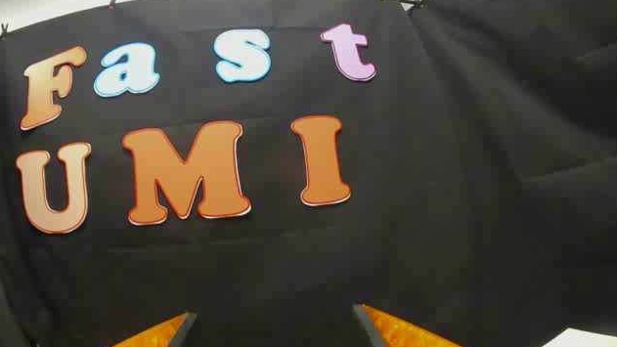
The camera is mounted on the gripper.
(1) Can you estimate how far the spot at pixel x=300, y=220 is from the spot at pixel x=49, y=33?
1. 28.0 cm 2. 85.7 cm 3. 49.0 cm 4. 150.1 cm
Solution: 4.
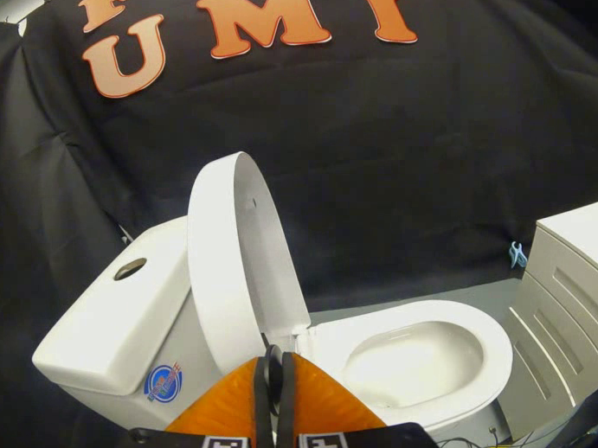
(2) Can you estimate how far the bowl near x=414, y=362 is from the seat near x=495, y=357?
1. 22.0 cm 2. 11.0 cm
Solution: 1.
